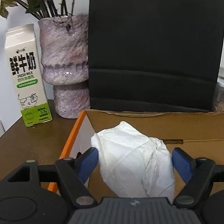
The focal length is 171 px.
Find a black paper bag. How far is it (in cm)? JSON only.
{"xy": [157, 47], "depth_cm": 29.1}
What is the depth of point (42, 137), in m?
0.328
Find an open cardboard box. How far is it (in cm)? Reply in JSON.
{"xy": [205, 125], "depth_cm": 31.4}
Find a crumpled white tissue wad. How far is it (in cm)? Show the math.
Position in the image: (134, 162)
Edge pixels: (98, 157), (171, 162)
Apparent size = √((171 - 98)² + (162 - 157)²) = 73 px
Actual size ≈ 6.2 cm
Distance = focal length · actual size / apparent size = 171 · 6.2 / 73 = 14.5 cm
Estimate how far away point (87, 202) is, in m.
0.057
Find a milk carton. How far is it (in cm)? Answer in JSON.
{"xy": [27, 77], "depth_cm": 30.9}
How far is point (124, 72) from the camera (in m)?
0.322
